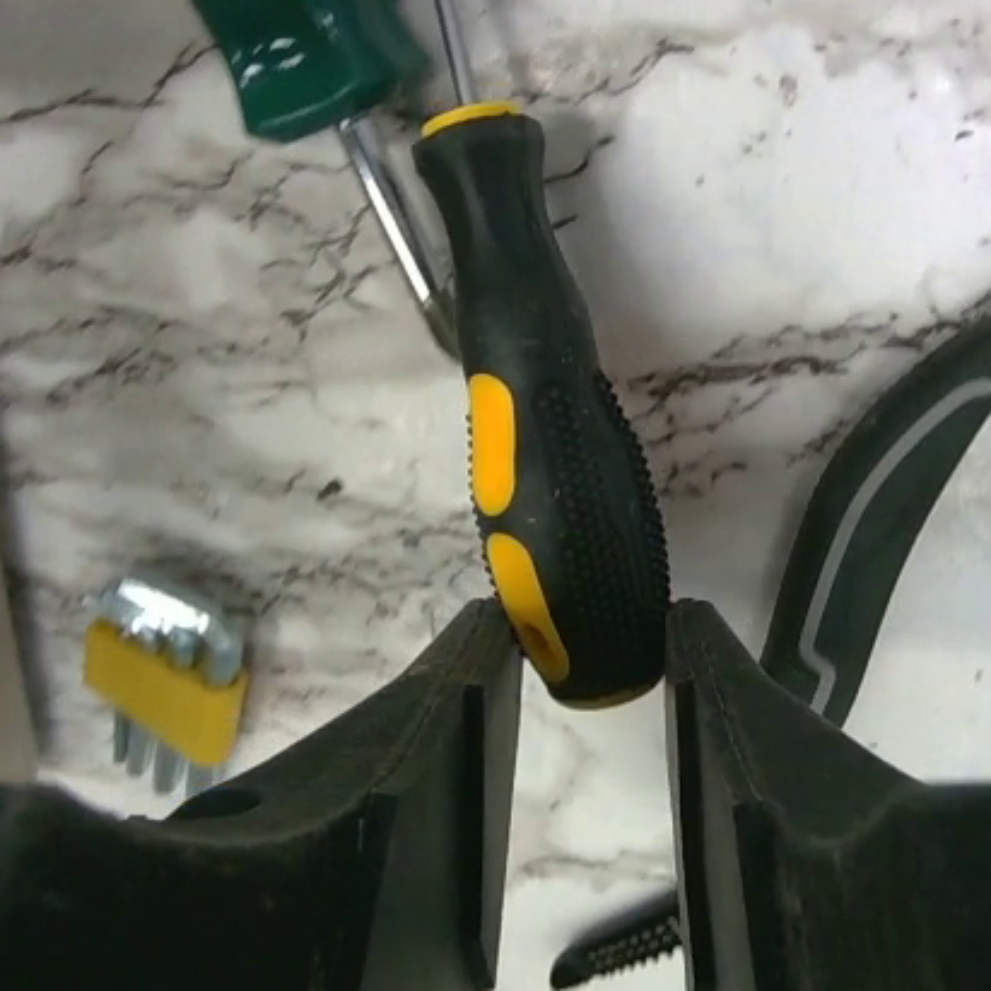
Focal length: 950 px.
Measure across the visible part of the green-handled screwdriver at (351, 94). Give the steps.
True size ~ 2.5 cm
Opposite edges: (273, 141), (421, 54)
Size in the image = sqrt((421 - 273)**2 + (141 - 54)**2) = 172 px
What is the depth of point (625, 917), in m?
0.20
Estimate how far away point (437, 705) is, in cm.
9.7
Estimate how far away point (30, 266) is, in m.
0.17
